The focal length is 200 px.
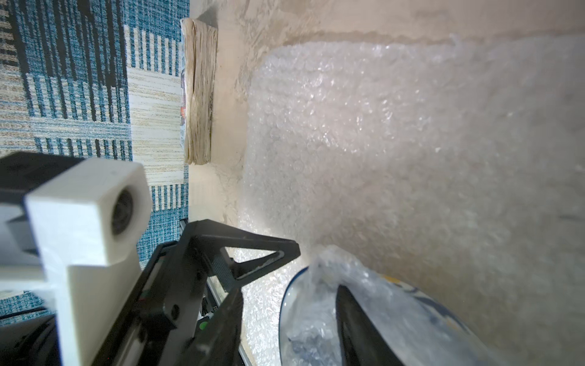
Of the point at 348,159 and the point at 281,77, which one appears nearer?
the point at 348,159

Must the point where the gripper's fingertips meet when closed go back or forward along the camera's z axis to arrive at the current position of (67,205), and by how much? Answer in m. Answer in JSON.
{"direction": "back", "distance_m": 0.031}

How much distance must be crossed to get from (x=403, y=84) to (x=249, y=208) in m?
0.21

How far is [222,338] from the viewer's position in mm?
67

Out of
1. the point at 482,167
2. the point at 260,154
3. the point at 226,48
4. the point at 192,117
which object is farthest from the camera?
the point at 192,117

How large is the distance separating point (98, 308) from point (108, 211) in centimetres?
5.4

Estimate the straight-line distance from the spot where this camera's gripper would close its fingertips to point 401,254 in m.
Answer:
0.07

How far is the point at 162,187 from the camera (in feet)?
1.82

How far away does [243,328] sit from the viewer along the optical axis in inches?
12.28

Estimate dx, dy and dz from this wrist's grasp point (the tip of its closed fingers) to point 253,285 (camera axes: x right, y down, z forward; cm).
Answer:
(-4.8, 8.0, 18.1)

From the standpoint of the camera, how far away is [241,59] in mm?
254

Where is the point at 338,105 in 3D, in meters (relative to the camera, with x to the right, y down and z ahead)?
(0.036, -0.052, 0.149)

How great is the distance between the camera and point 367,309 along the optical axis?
0.335ft

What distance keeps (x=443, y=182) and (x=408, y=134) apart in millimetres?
29

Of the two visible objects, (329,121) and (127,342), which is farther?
(329,121)

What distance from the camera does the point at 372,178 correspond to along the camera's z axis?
13.4 centimetres

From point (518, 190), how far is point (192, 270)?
0.596 ft

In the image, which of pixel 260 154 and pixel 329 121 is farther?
pixel 260 154

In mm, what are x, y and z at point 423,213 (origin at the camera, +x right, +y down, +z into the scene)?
(73, 16, 112)

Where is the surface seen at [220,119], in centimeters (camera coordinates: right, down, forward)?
(-10.6, -9.1, 31.9)

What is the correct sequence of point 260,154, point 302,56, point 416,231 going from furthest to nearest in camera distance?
1. point 260,154
2. point 302,56
3. point 416,231

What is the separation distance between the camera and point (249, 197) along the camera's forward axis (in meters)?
0.27

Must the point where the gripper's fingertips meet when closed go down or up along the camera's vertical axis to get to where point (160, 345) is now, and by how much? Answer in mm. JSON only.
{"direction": "down", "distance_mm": 31}

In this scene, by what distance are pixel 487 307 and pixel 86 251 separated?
167mm

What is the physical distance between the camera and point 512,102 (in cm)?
8.4

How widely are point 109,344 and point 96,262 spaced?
55 mm

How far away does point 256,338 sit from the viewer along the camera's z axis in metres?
0.28
